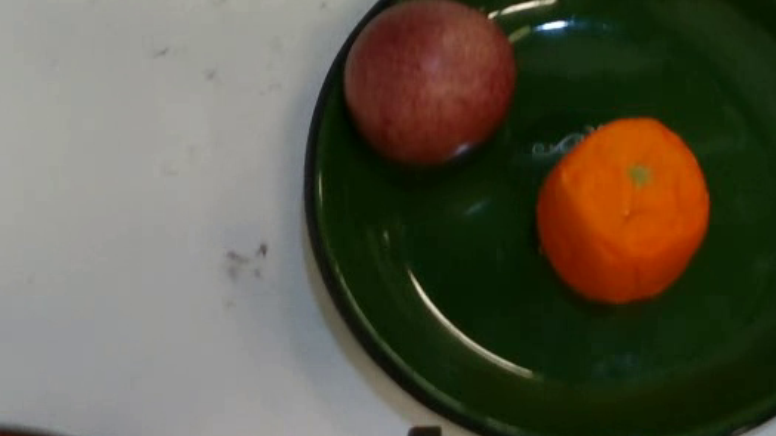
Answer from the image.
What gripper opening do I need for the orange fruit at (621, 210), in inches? Around 2.7 inches across.
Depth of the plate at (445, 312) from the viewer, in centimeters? Its depth is about 35.6 centimeters.
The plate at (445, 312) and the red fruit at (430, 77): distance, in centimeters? Roughly 9.1 centimeters in a straight line.
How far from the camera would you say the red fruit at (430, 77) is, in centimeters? 32.7 centimeters.
